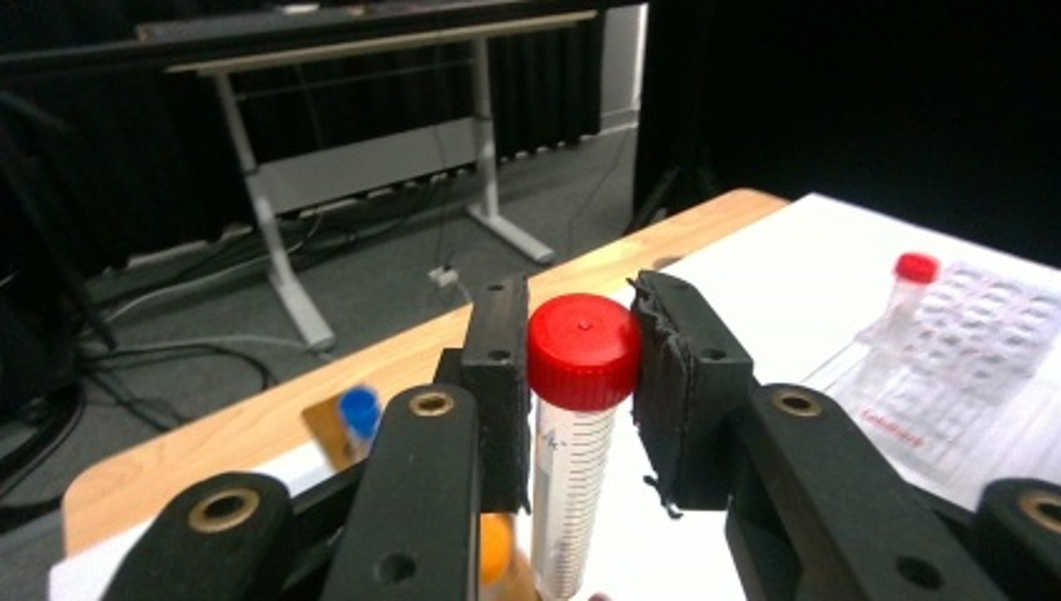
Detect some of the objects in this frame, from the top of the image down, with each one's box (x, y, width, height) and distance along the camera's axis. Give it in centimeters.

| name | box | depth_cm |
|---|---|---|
| white metal table frame | [170, 10, 426, 341] | 148.7 |
| small red-capped vial | [873, 253, 68, 98] | 30.9 |
| small red-capped vial | [528, 295, 113, 306] | 10.3 |
| blue cap | [338, 386, 42, 55] | 23.3 |

